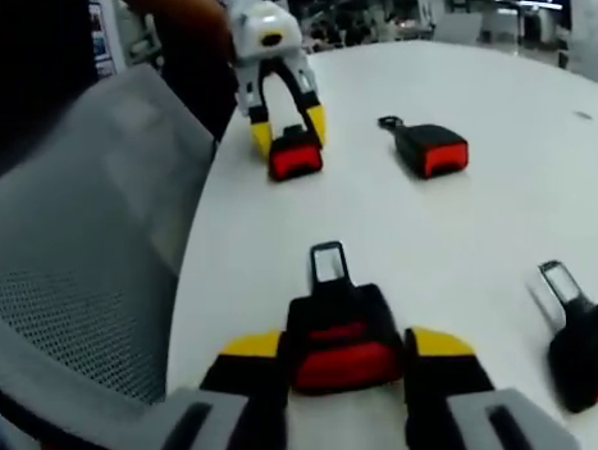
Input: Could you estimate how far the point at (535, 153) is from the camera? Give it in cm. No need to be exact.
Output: 20
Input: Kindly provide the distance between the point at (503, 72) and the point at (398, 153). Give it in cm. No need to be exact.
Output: 59
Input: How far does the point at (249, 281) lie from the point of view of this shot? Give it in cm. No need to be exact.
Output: 17
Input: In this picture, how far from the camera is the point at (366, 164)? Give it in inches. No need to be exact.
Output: 10
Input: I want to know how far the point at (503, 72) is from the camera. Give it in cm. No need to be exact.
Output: 47
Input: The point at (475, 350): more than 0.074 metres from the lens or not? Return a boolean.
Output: True
